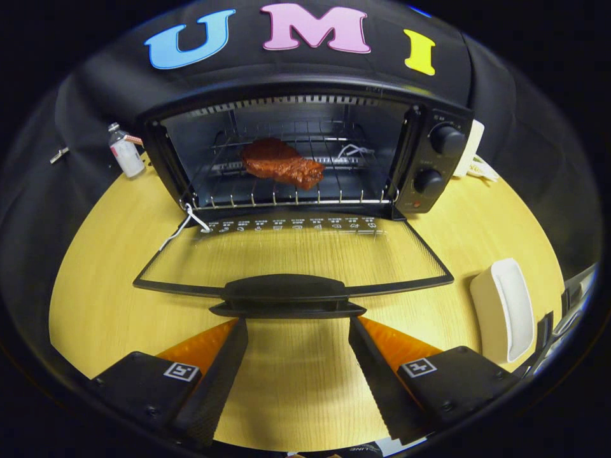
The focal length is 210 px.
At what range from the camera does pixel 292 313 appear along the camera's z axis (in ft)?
0.475

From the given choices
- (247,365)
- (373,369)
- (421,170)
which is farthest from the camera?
(421,170)

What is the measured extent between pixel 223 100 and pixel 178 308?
0.788 feet

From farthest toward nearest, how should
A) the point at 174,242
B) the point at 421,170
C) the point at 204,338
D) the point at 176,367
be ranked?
the point at 174,242, the point at 421,170, the point at 204,338, the point at 176,367

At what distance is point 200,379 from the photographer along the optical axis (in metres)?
0.058

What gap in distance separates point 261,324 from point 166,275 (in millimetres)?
140

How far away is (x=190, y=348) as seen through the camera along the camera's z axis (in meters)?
0.086

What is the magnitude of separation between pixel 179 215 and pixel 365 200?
0.270m

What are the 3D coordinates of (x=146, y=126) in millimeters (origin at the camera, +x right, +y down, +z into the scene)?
(-145, -112, 127)

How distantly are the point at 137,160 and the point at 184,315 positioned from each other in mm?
457

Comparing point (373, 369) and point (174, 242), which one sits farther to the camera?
point (174, 242)

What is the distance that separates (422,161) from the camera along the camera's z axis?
190 millimetres

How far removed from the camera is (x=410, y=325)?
0.558ft

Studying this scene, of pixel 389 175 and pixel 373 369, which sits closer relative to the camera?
pixel 373 369

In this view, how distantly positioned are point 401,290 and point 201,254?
224 mm

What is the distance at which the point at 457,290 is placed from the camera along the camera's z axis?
0.631 feet

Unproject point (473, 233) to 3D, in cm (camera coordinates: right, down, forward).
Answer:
(27.1, 0.4, 25.3)

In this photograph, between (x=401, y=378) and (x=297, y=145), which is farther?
(x=297, y=145)

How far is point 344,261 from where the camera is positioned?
0.221 m

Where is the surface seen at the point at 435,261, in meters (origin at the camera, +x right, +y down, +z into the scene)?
(0.158, 0.043, 0.214)

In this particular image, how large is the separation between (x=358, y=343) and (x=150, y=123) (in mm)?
267

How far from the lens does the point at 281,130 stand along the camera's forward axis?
0.352m

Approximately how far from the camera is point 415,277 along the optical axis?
0.679 ft
